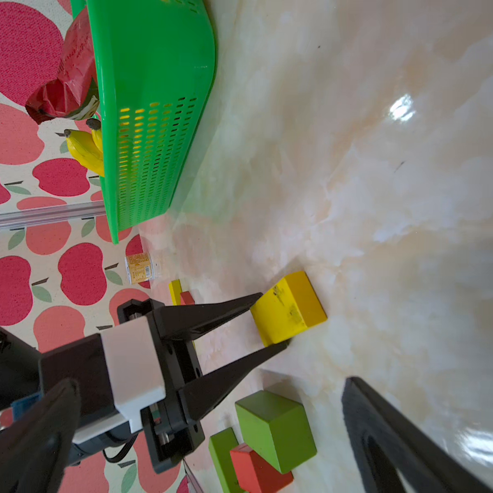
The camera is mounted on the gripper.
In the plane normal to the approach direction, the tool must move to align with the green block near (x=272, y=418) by 1.7 inches right and 3.9 inches down.
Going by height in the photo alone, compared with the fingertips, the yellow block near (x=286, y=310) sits higher.
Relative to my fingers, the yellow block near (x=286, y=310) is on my right.
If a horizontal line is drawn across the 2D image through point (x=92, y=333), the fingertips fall below it.
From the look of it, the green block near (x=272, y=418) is 7.4 inches from the camera.
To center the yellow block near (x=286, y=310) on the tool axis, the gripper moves 1.9 inches right and 1.1 inches down.
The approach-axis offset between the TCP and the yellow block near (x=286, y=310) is 3.0 inches.
